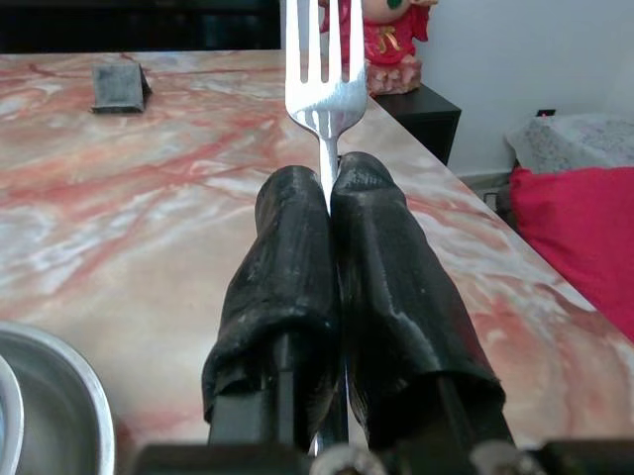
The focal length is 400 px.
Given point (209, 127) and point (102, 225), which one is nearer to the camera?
point (102, 225)

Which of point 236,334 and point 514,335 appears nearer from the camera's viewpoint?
point 236,334

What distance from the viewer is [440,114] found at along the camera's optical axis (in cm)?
103.1

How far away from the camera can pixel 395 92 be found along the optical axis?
1.111 meters

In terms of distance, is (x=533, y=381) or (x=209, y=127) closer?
(x=533, y=381)

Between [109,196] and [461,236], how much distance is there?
0.313 metres

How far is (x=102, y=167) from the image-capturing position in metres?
0.401

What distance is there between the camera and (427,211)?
36.7cm

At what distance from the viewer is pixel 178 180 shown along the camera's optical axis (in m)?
0.386

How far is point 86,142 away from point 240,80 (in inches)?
11.07

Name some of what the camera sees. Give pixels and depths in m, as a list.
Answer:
- fork (327,99): 0.115 m

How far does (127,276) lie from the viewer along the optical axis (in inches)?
11.08

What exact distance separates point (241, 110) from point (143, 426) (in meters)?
0.433

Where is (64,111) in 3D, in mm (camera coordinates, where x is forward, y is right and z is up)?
(513, -323, 162)

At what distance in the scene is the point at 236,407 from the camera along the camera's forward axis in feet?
0.217

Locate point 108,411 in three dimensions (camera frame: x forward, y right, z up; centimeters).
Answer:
(18.3, -9.5, -8.0)

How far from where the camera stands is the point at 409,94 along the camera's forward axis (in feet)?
3.665
